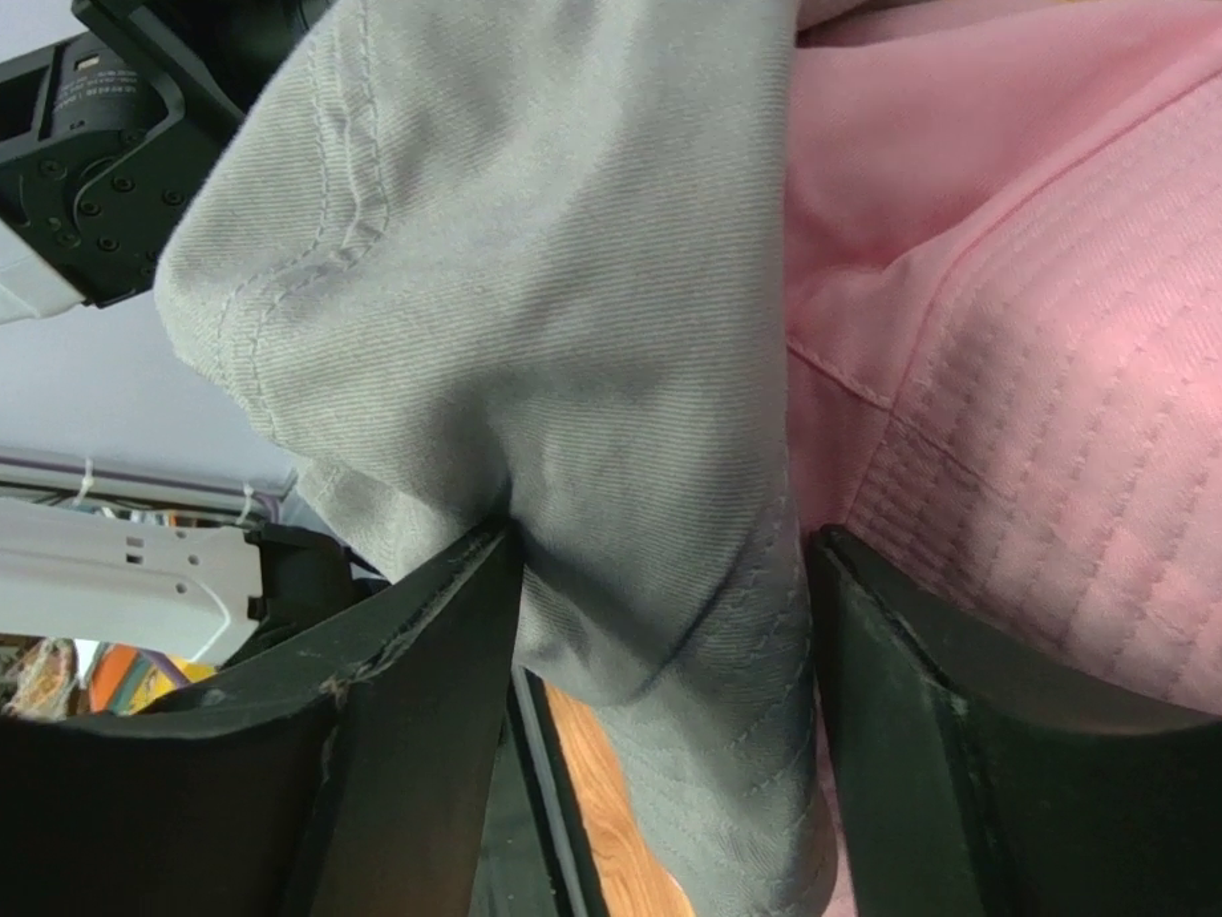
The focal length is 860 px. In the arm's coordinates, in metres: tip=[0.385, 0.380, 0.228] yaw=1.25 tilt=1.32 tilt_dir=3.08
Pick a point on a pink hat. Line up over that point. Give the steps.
Pink hat: pixel (1103, 359)
Spot straight below the gripper: (661, 533)
Gap right in the picture ≈ 0.071 m
Gap up in the picture ≈ 0.016 m
Picture right, in the arm's axes = (cos(yaw), sin(yaw)) = (cos(1.25), sin(1.25)) = (0.315, 0.949)
Picture up, in the arm's axes = (-sin(yaw), cos(yaw)) = (-0.949, 0.315)
Move = gap right × picture right + gap up × picture up = 0.071 × (0.315, 0.949) + 0.016 × (-0.949, 0.315) = (0.007, 0.072) m
New position = tip + move = (0.385, 0.380) + (0.007, 0.072) = (0.392, 0.452) m
Distance to move = √(0.007² + 0.072²) = 0.072 m
Lined up already (within 0.02 m)? 0.072 ≥ 0.02, so no
